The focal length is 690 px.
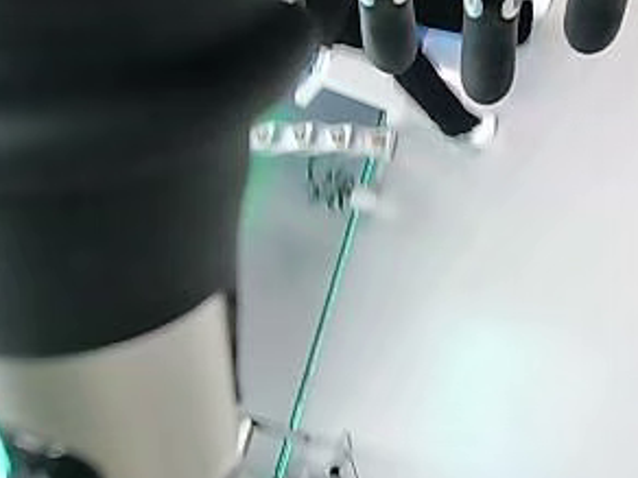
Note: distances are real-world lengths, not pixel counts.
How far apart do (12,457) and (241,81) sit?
0.05 m

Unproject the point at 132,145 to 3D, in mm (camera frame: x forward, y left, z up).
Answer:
(59, 15, 8)

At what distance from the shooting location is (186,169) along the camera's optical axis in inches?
2.46

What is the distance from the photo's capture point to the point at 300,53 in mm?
67

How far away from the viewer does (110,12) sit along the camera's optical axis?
55mm

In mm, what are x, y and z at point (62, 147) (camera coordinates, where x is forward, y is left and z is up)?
(58, 20, 7)

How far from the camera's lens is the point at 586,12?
6.30 inches

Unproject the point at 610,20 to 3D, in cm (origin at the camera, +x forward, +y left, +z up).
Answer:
(16.2, -7.2, 5.4)

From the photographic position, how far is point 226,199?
69 millimetres

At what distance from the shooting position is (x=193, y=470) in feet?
0.26

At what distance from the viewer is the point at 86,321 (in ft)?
0.22

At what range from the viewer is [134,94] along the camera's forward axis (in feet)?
0.19

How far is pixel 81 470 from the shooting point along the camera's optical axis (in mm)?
75
